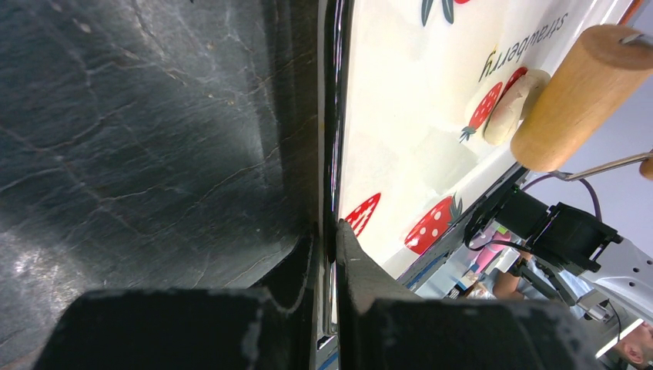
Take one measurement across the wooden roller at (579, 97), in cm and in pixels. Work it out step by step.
Actual size: about 4.0 cm
Edge pixels: (555, 73), (604, 121)
Size in pixels = sqrt((604 - 555)^2 + (121 - 73)^2) = 69 px
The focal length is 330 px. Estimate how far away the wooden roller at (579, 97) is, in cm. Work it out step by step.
Depth = focal length * actual size / size in pixels = 330 * 4.0 / 69 = 19.1 cm
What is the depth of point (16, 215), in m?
0.063
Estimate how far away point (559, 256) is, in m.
0.448
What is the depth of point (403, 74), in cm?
12.3
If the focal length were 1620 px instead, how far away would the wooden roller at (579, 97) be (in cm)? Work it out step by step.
Depth = focal length * actual size / size in pixels = 1620 * 4.0 / 69 = 93.9 cm
